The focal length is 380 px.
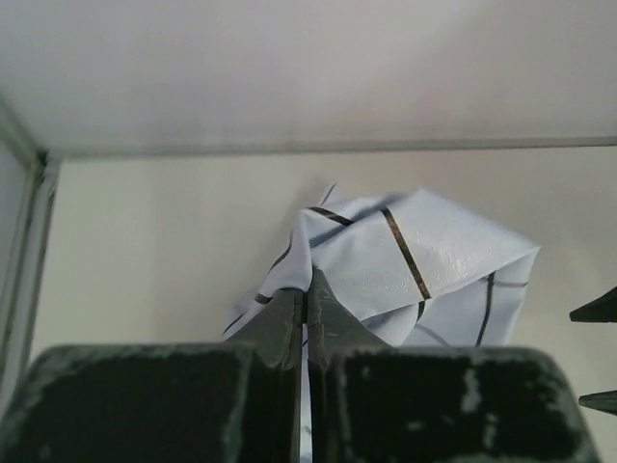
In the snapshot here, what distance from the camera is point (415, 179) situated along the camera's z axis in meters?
0.661

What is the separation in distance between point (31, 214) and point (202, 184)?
9.87 inches

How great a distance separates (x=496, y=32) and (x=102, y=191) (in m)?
0.616

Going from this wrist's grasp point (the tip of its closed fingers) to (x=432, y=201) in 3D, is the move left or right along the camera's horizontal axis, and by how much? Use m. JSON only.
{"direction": "right", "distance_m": 0.052}

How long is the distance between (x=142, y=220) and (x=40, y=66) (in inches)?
8.86

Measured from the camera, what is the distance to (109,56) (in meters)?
0.463

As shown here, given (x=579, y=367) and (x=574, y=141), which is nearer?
(x=579, y=367)

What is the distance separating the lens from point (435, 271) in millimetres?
146

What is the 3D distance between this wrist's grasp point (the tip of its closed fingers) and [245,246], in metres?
0.414

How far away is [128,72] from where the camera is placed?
48.8 centimetres

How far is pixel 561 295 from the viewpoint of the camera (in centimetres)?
59.8

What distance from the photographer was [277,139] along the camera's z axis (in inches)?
25.45

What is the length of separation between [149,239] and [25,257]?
0.171m

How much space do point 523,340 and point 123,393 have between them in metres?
0.634

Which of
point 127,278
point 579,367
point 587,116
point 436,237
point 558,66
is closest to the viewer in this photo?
point 436,237

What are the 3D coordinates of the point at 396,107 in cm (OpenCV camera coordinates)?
(14.3, -20.9, 62.6)

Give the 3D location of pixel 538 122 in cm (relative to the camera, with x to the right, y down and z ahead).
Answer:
(44.4, -21.4, 72.7)

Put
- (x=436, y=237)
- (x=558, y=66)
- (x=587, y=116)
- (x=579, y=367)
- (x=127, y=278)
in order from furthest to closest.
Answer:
(x=587, y=116)
(x=558, y=66)
(x=579, y=367)
(x=127, y=278)
(x=436, y=237)

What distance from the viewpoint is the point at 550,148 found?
0.759 metres

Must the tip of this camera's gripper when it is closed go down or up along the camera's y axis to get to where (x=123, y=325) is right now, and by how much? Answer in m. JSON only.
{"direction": "down", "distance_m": 0.100}

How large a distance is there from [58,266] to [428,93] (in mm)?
605

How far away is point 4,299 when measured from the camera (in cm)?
50.6

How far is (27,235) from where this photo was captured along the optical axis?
0.532 meters

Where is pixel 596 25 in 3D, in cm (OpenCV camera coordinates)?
(41.5, -30.1, 54.2)

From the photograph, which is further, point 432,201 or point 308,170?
point 308,170

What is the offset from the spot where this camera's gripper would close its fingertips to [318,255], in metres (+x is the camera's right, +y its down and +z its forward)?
(0.005, -0.010, -0.009)
